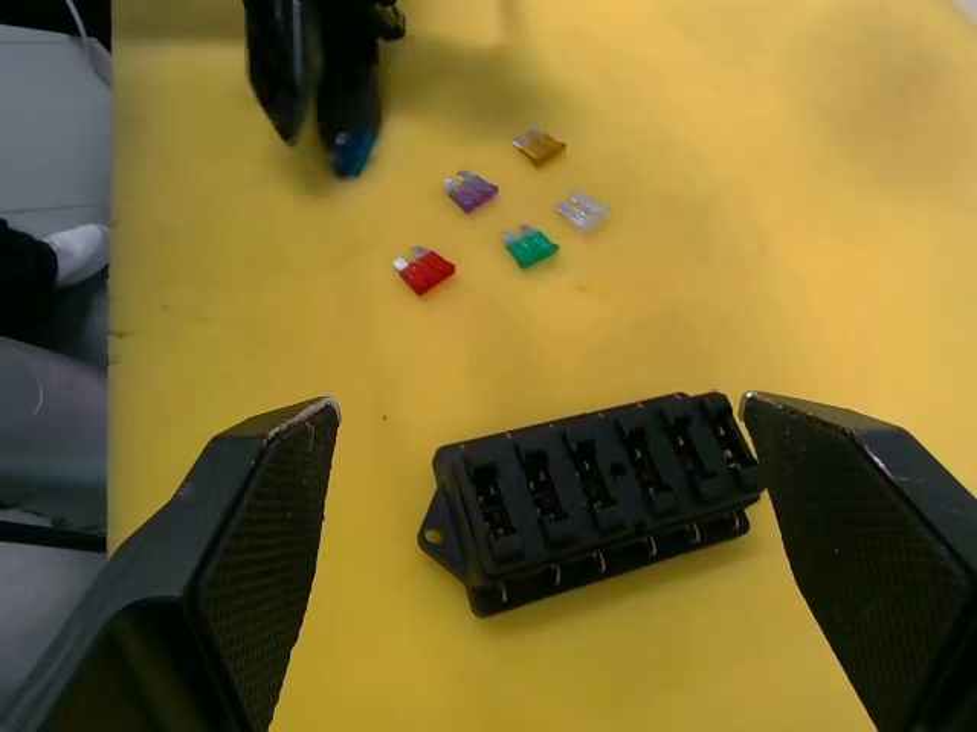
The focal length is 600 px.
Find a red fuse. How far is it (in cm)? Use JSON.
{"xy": [429, 267], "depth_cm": 22.9}
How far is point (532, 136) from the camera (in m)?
0.280
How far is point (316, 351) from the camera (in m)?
0.206
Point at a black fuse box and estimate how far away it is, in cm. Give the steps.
Pixel: (547, 510)
Edge pixels: (561, 420), (611, 576)
Size in the image = sqrt((611 - 561)^2 + (576 - 420)^2) = 164 px
True size: about 4.9 cm
Depth = focal length * true size / size in the image = 600 * 4.9 / 164 = 17.9 cm
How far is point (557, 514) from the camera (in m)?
0.169
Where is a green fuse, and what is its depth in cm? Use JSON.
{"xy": [530, 247], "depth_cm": 24.3}
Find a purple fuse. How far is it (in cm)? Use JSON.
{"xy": [469, 191], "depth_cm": 25.4}
